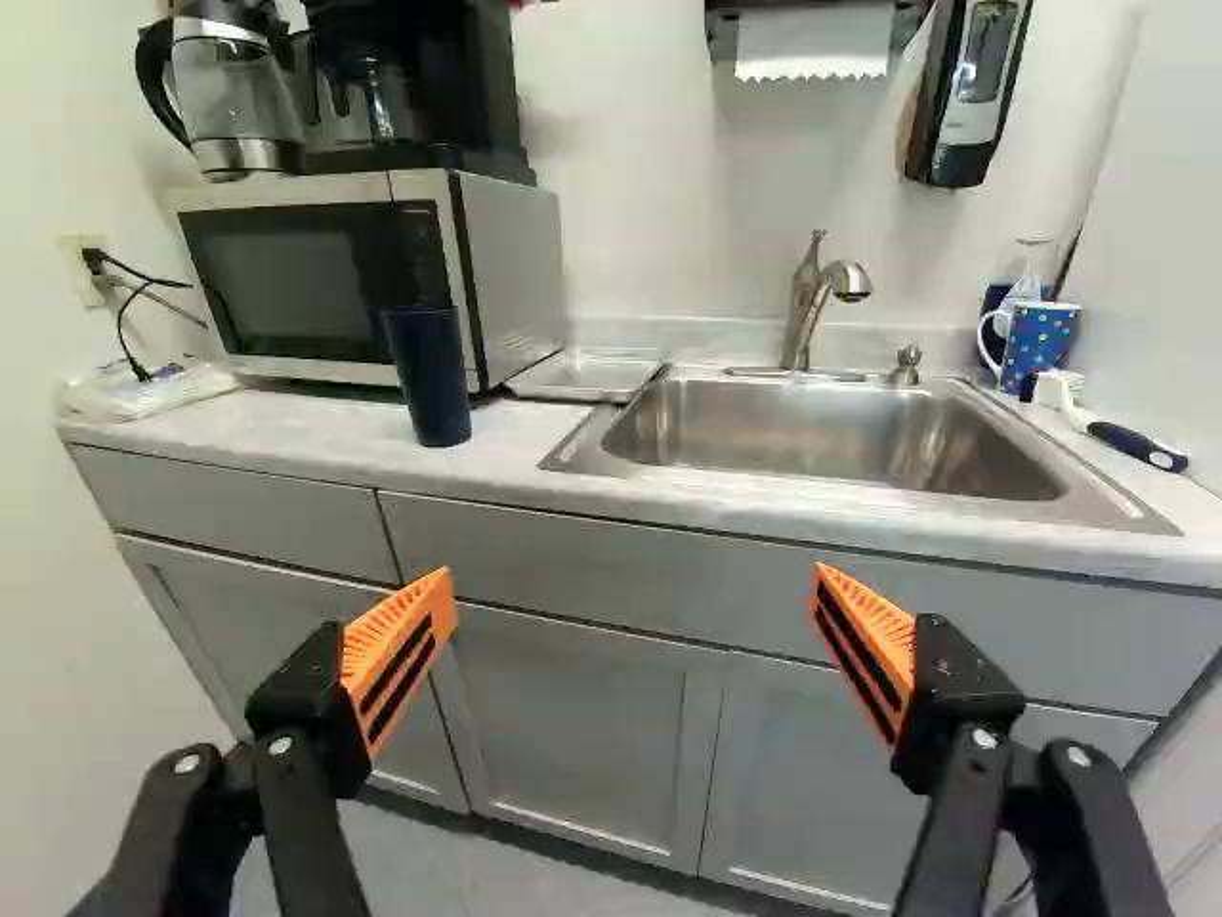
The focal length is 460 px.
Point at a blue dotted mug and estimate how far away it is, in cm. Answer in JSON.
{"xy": [1041, 329], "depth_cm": 69.5}
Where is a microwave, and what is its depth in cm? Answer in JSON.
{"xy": [298, 258], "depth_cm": 67.0}
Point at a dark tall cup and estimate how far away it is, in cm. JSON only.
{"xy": [422, 335], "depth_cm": 52.0}
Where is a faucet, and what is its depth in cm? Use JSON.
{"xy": [842, 277], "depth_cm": 63.4}
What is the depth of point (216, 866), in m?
0.097
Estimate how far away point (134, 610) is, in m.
0.847
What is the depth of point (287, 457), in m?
0.582
